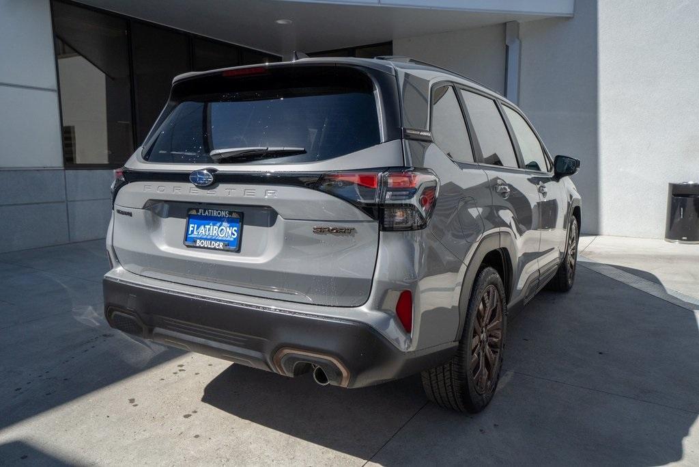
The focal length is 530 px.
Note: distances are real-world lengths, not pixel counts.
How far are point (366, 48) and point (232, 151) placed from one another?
1029cm

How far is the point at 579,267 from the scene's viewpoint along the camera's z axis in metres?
6.98

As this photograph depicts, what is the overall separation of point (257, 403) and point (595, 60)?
29.6ft

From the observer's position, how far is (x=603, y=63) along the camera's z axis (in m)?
9.38

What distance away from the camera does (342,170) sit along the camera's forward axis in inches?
86.0

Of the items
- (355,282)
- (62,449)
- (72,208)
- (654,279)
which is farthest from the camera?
(72,208)

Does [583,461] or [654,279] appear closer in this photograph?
[583,461]

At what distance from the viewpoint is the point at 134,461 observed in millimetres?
2496

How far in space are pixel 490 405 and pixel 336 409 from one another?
0.90 meters

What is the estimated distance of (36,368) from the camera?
351 centimetres

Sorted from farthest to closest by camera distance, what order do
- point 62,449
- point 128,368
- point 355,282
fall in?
point 128,368 > point 62,449 > point 355,282

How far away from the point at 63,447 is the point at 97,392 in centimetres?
60

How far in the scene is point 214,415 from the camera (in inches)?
116

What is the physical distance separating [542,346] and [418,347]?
2124 mm

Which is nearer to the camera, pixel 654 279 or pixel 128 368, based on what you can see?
pixel 128 368

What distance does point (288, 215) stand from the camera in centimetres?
227

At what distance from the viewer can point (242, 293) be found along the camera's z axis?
7.91 ft

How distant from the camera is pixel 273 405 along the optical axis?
3.03 meters

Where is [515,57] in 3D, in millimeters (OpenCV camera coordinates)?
(3167, -3356, 10070)

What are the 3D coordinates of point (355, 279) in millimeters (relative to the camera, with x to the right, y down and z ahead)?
(24, 190, 2158)

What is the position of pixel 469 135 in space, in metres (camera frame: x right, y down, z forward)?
(0.68, -0.55, 2.98)

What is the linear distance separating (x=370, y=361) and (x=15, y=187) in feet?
23.3

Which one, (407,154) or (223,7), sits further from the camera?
(223,7)
